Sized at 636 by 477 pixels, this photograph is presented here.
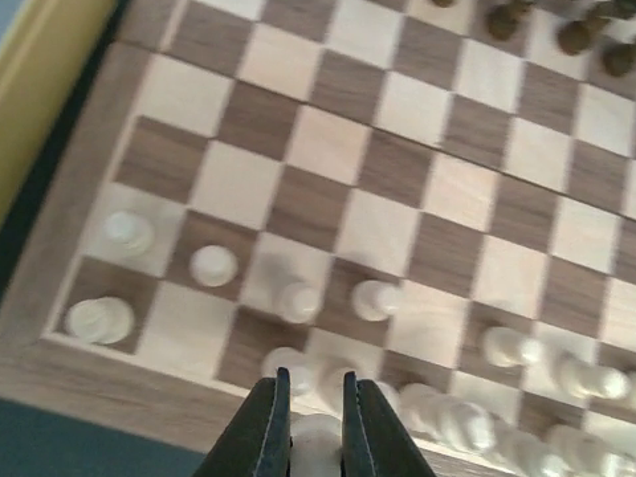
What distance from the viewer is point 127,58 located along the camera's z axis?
20.9 cm

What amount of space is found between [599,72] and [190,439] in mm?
246

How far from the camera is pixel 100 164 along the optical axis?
201mm

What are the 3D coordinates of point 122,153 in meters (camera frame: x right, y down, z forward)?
(-0.077, -0.034, 0.203)

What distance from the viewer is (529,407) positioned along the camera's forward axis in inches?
8.48

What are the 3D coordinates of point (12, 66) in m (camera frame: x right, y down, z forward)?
(-0.107, -0.060, 0.179)

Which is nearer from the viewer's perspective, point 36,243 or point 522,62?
point 36,243

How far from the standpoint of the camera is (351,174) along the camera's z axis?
0.714 ft

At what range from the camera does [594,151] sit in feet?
0.785

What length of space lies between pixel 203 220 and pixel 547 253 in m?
0.148

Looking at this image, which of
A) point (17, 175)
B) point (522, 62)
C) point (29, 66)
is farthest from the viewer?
point (522, 62)

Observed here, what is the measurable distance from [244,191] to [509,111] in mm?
126

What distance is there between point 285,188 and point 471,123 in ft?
0.293

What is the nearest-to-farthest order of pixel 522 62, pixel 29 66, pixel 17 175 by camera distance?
pixel 29 66, pixel 17 175, pixel 522 62

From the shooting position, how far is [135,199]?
0.201m

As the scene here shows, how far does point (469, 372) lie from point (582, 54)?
162 mm

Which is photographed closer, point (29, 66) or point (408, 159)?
point (29, 66)

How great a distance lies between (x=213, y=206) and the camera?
206mm

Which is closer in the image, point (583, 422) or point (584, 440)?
point (584, 440)

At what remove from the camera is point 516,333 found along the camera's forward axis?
0.209 meters

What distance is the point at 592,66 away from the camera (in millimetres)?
247

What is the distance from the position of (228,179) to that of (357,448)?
156mm

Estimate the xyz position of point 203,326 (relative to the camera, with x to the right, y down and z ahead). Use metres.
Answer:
(-0.044, 0.033, 0.199)
